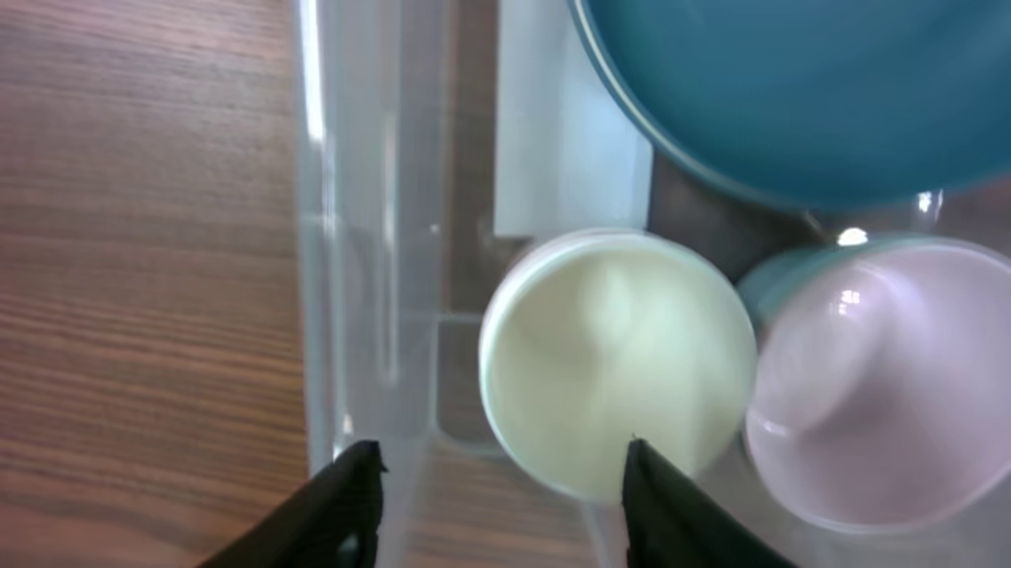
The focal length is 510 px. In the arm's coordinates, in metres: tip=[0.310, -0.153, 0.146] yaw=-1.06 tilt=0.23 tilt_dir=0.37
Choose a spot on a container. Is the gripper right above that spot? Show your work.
Container: at (405, 257)
Where the gripper would land: (497, 384)
Error right in the picture ≈ -0.043 m
Error up in the picture ≈ 0.011 m
Picture right, in the arm's axes = (cos(yaw), sin(yaw)) = (cos(-1.06), sin(-1.06)) = (0.489, -0.872)
Picture up, in the arm's axes = (-sin(yaw), cos(yaw)) = (0.872, 0.489)
Move = error right × picture right + error up × picture up = -0.043 × (0.489, -0.872) + 0.011 × (0.872, 0.489) = (-0.011, 0.043) m
New position = tip + move = (0.310, -0.153) + (-0.011, 0.043) = (0.299, -0.110) m
Length of the move = √((-0.011)² + 0.043²) = 0.044 m
Lined up (within 0.02 m)? 0.044 ≥ 0.02, so no
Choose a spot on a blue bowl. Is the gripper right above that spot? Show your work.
Blue bowl: at (826, 103)
Where the gripper would land: (497, 384)
Error right in the picture ≈ 0.131 m
Error up in the picture ≈ 0.082 m
Picture right, in the arm's axes = (cos(yaw), sin(yaw)) = (cos(-1.06), sin(-1.06)) = (0.489, -0.872)
Picture up, in the arm's axes = (-sin(yaw), cos(yaw)) = (0.872, 0.489)
Move = error right × picture right + error up × picture up = 0.131 × (0.489, -0.872) + 0.082 × (0.872, 0.489) = (0.136, -0.074) m
New position = tip + move = (0.310, -0.153) + (0.136, -0.074) = (0.446, -0.227) m
Length of the move = √(0.136² + (-0.074)²) = 0.155 m
Lined up (within 0.02 m)? 0.155 ≥ 0.02, so no
